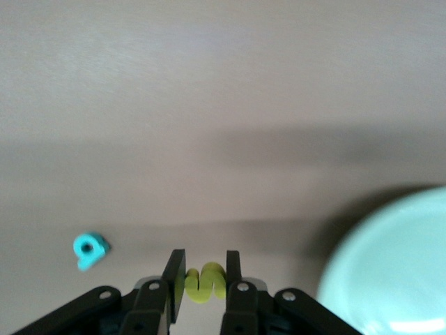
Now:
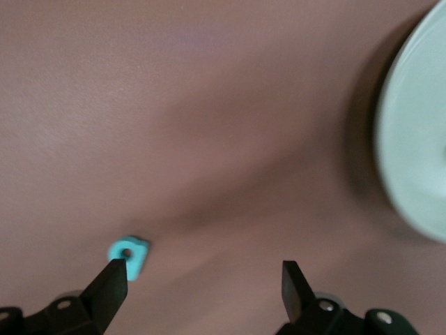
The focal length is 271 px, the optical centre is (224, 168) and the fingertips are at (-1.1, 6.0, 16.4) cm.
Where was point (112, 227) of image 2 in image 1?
[86, 222]
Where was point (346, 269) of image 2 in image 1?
out of view
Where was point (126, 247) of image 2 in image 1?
[90, 242]
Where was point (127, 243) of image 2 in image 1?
[93, 239]
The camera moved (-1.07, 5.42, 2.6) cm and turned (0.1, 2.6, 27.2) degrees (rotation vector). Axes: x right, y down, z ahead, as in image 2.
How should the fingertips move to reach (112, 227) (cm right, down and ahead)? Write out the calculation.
Match in image 1: (86, 222)
Lens distortion: small
Corrected for the turn = (86, 222) rotated by (-0.1, -2.6, -27.2) degrees = (112, 285)
Shift in y = 285 - 227 = 58 px
Pixels from centre = 285 - 168 = 117 px
Depth = (focal length * move down - pixels from centre * move ahead) / shift = (271 * 5.42 - 117 * 2.6) / 58 = (1468.82 - 304.2) / 58 = 1164.62 / 58 = 20.1 cm
Right of the camera = (x - centre x) * depth / focal length = (112 - 224) * 20.1 / 271 = -8.3 cm
Down from the camera = (y - centre y) * depth / focal length = (227 - 168) * 20.1 / 271 = 4.4 cm
From the fingertips = (right, down, depth) - fingertips = (-8.3, 4.4, 20.1) - (-1.1, 6.0, 16.4) = (-7.2, -1.6, 3.7) cm
Would the fingertips close on that exact spot? no
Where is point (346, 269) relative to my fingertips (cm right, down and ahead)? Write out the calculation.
Match in image 1: out of view, so can't triangulate
Estimated depth ≈ 23.5 cm
Right of the camera = (x - centre x) * depth / focal length = (346 - 224) * 23.5 / 271 = 10.6 cm
Down from the camera = (y - centre y) * depth / focal length = (269 - 168) * 23.5 / 271 = 8.8 cm
From the fingertips = (right, down, depth) - fingertips = (10.6, 8.8, 23.5) - (-1.1, 6.0, 16.4) = (11.7, 2.8, 7.1) cm
Would the fingertips close on that exact spot? no
